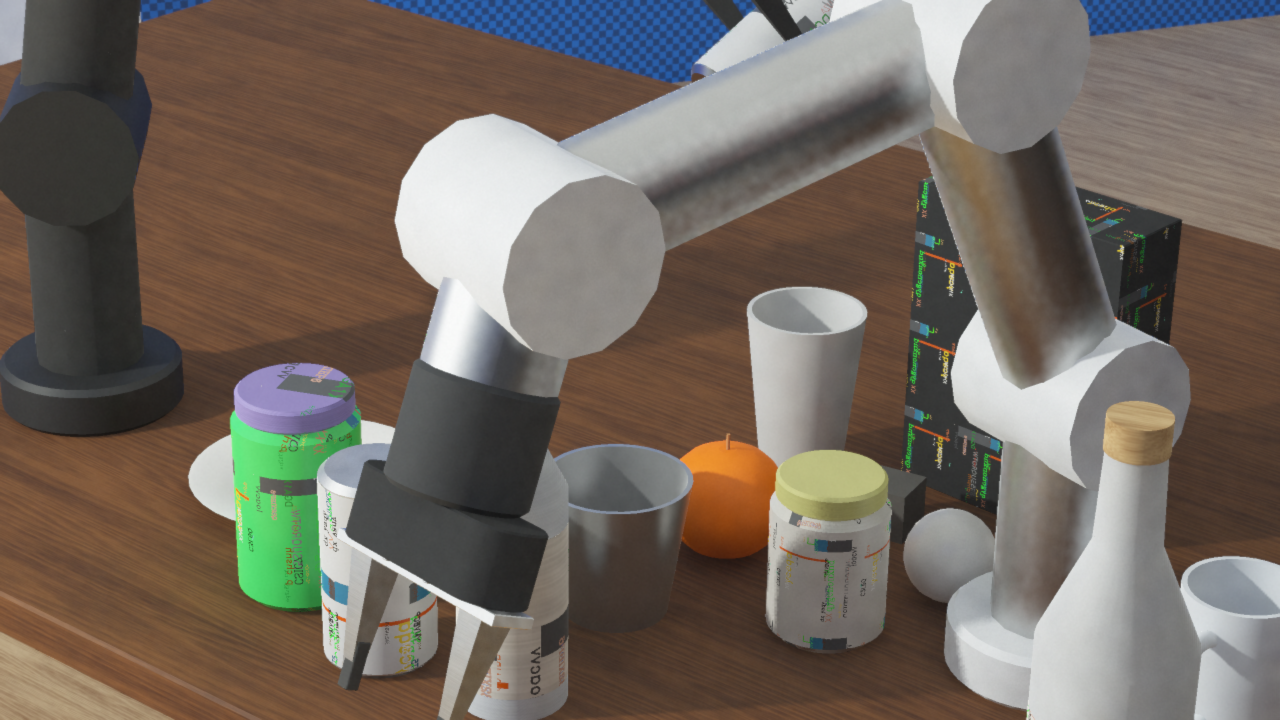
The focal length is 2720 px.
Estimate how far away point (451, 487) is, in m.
1.266
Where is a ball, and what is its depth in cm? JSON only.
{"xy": [947, 552], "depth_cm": 161.8}
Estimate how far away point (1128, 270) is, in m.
1.632
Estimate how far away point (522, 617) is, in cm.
126.2
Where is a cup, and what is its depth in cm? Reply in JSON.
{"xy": [623, 544], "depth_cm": 157.6}
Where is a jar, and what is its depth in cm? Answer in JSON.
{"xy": [828, 551], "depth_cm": 156.0}
